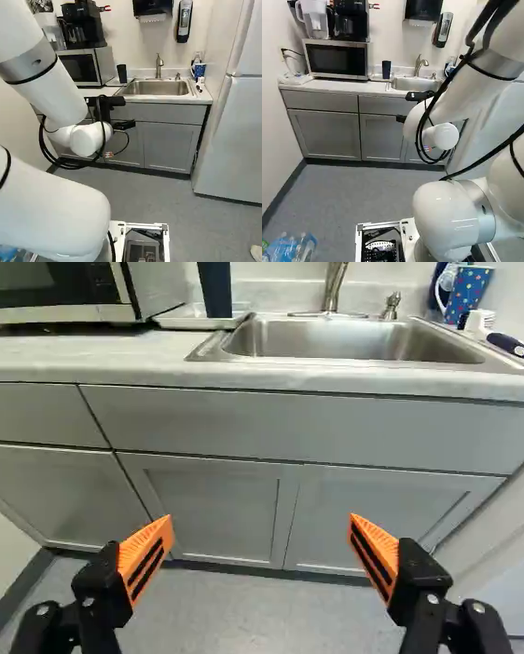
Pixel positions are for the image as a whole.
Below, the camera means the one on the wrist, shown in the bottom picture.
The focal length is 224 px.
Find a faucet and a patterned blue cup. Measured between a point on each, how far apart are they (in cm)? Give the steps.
Faucet: pixel (337, 276), depth ≈ 72.3 cm
Patterned blue cup: pixel (467, 294), depth ≈ 59.1 cm
Difference in the image plane ≈ 35.5 cm
Depth difference = 72.3 − 59.1 = 13.2 cm
Straight-line distance = √(difference in the image plane² + depth difference²) = √(35.5² + 13.2²) = 37.9 cm
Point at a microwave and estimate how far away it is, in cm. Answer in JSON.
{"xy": [35, 281], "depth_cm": 47.2}
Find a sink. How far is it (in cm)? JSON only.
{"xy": [342, 343], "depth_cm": 73.2}
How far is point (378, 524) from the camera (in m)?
0.64
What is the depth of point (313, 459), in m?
0.49
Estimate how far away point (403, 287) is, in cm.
72.0
